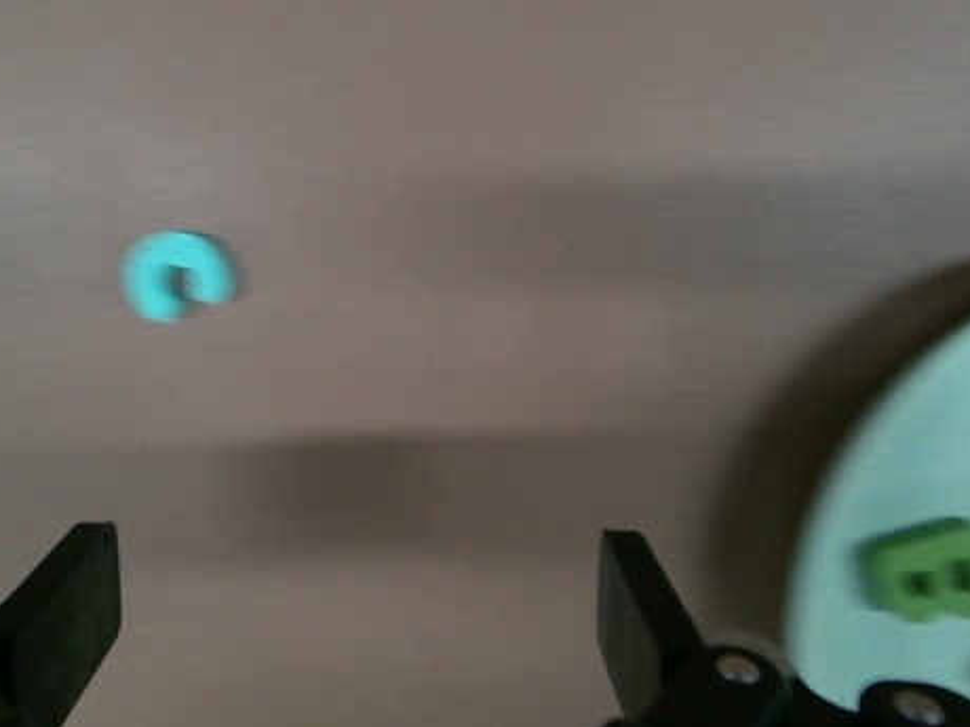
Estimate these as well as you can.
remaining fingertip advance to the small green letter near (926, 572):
4.5 cm
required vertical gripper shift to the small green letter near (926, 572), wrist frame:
2.3 cm down
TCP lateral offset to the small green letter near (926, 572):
14.5 cm right
